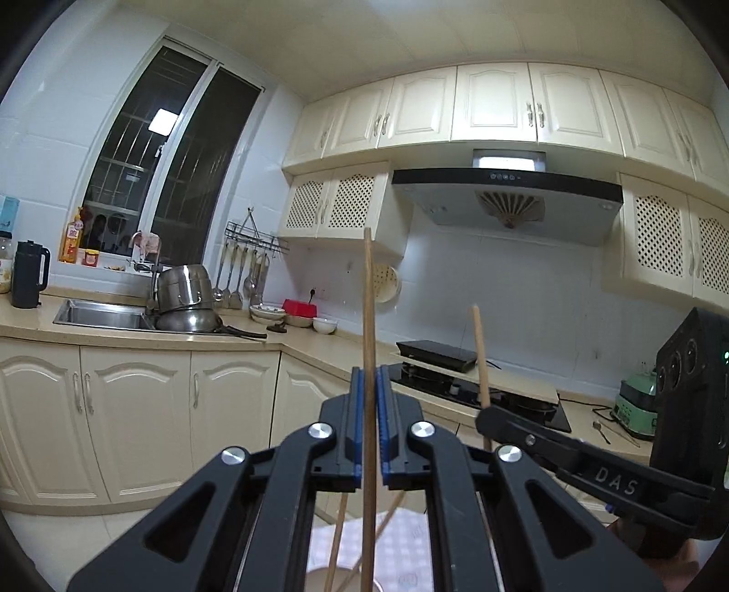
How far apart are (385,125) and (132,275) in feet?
4.755

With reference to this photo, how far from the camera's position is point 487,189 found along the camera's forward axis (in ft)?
2.884

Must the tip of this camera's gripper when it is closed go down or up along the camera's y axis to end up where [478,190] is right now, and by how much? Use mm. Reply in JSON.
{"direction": "up", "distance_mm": 462}

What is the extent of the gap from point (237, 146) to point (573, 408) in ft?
7.278

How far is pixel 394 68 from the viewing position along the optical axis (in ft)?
3.832

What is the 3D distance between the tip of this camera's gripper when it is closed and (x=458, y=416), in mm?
737

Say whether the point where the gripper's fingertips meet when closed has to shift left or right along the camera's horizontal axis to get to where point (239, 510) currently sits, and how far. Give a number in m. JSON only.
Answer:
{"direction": "left", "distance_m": 0.033}

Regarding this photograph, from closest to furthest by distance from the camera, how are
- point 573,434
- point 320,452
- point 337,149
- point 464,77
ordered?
point 320,452
point 573,434
point 464,77
point 337,149

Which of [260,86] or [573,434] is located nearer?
[573,434]

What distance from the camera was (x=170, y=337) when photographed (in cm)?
79.0

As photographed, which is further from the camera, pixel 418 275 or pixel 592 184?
pixel 418 275

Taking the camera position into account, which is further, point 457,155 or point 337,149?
point 337,149

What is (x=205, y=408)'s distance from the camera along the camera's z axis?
0.904 m

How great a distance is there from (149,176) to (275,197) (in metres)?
0.828

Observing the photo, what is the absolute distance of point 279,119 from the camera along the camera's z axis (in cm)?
148.5

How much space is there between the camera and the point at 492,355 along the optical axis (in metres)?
1.243

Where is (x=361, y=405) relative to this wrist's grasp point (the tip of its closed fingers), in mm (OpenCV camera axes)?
(-2, 1, -35)

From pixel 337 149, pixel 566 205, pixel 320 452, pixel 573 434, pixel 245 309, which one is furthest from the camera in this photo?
pixel 245 309

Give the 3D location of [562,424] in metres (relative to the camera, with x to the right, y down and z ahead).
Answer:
(0.629, 0.385, 0.683)

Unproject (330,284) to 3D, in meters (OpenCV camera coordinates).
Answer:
(-0.244, -0.131, 1.829)

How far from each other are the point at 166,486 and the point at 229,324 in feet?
2.739

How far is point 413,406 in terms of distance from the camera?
0.316 ft

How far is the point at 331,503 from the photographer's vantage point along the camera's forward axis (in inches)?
38.79

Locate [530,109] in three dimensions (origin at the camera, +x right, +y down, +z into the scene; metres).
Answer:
(0.670, -0.800, 0.796)

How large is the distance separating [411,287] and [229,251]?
41.69 inches

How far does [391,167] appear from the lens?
1289 mm

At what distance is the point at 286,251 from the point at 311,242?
252 mm
